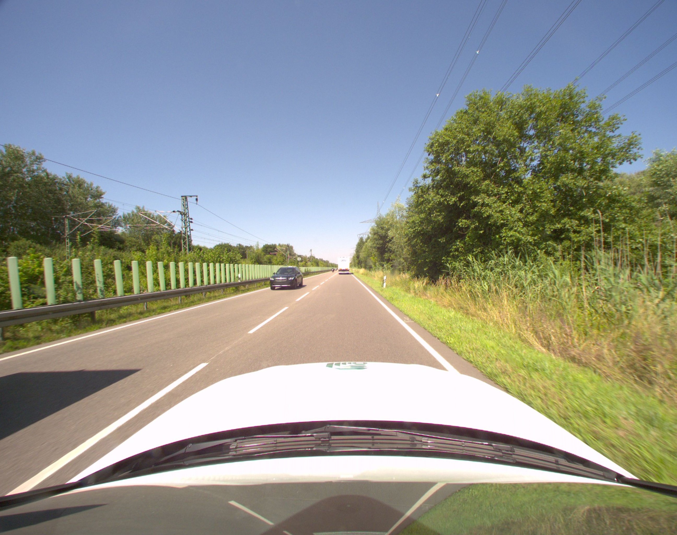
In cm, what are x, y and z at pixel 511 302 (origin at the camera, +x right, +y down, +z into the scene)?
(439, 94, 663)

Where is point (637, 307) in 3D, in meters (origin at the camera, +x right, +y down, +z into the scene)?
(4.65, 0.64, 4.00)

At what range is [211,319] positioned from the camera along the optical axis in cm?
780

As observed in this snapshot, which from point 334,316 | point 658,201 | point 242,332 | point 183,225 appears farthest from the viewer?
point 183,225

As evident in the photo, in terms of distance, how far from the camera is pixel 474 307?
782 centimetres

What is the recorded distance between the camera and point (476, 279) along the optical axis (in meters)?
8.16

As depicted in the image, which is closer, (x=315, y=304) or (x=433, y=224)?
(x=315, y=304)

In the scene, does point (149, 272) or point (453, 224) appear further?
point (453, 224)

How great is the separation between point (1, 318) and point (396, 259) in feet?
94.8

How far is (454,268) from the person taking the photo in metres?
13.0

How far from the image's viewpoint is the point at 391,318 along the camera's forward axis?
25.1 ft

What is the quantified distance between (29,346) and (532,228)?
41.9ft

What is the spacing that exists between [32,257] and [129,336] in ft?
11.5

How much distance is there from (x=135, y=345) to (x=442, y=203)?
40.4 ft

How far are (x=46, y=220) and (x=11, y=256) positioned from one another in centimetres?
58

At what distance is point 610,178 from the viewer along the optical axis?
25.3 feet

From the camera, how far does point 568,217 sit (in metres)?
8.97

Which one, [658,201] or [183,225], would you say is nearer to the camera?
[658,201]

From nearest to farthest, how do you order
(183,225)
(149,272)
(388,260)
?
(149,272), (183,225), (388,260)

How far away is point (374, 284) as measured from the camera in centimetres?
2018

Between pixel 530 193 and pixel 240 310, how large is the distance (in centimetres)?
1136

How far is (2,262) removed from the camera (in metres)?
2.88

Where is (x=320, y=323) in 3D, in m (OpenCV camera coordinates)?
(-0.64, 1.55, 6.99)
